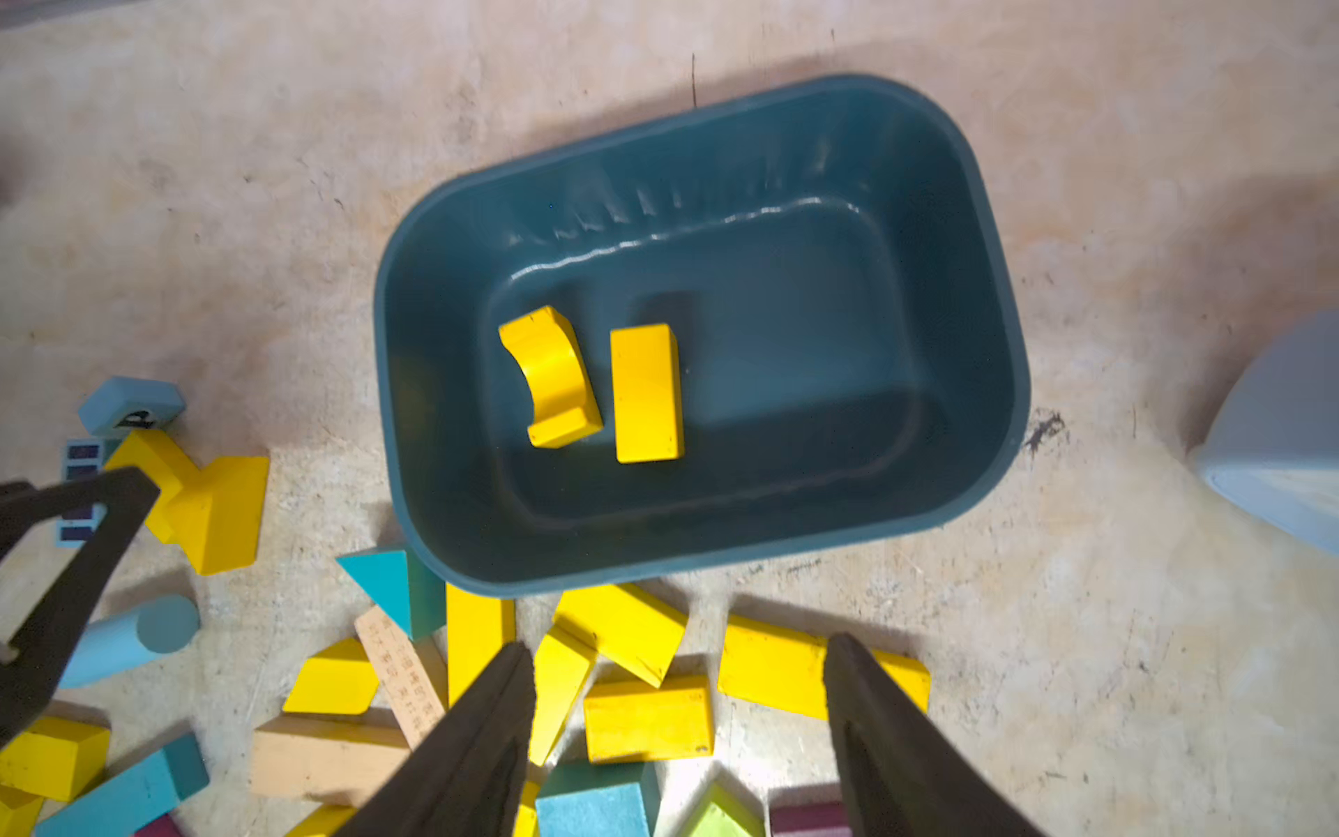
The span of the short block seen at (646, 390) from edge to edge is 31 millimeters.
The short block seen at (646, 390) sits 216 millimeters from the camera.
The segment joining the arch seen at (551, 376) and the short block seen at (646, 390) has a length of 52 millimeters.
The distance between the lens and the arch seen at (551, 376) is 233 millimeters.
